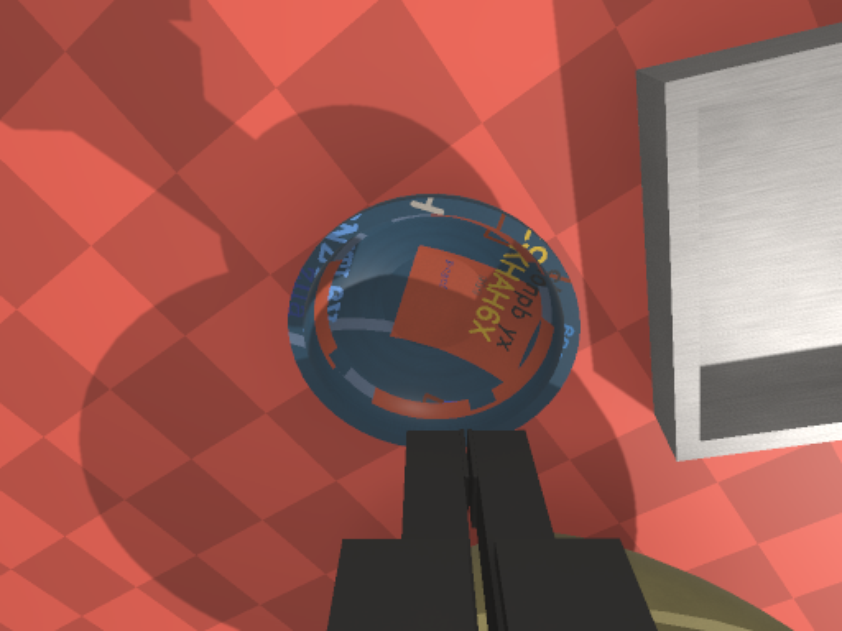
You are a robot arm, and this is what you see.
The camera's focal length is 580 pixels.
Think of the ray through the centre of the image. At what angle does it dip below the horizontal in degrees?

around 61 degrees

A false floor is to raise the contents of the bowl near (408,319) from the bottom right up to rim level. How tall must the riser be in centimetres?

around 2.3 cm

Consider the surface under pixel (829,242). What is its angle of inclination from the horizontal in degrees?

around 0 degrees

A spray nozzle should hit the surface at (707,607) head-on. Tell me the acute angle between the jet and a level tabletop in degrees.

around 21 degrees

